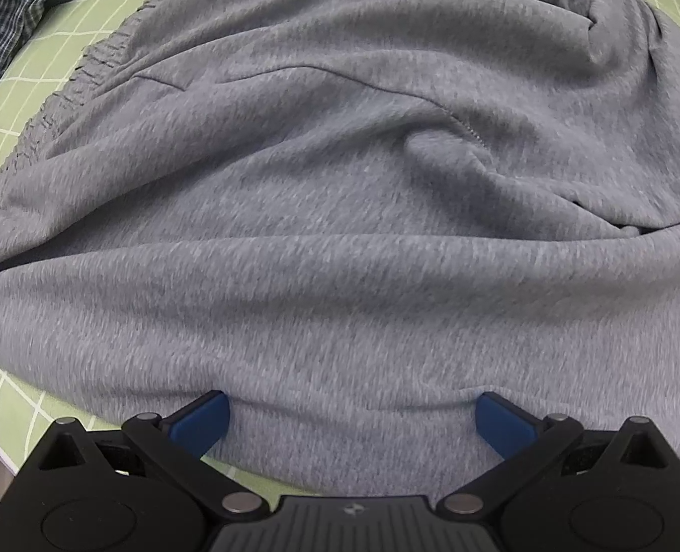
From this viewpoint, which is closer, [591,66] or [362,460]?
[362,460]

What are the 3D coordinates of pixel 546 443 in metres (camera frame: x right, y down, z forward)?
(0.050, 0.040, 0.073)

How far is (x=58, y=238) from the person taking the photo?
0.552 feet

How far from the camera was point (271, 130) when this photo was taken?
0.162 m

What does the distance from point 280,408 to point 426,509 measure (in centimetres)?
9.4

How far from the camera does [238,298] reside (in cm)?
14.4

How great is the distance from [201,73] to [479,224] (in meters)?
0.165

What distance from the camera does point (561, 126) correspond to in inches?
6.11

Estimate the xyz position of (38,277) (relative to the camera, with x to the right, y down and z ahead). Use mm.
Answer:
(-165, -2, 155)

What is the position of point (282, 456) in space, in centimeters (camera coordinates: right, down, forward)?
(-2.4, 7.2, 13.7)

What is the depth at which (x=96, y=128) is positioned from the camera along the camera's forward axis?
17.3 centimetres

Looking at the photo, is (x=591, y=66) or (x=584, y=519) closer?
(x=584, y=519)

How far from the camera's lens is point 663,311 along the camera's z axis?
13.5 cm

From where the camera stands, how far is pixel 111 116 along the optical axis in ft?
0.569

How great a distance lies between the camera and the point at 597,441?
2.84 inches

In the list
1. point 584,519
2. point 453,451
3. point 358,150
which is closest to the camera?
point 584,519

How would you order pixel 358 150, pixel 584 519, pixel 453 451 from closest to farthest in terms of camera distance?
pixel 584 519 → pixel 453 451 → pixel 358 150

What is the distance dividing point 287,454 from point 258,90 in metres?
0.159

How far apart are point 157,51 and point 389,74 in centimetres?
14.5

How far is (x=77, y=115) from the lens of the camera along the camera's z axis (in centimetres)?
17.6

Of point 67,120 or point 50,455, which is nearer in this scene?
point 50,455

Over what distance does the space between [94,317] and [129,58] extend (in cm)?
16.4
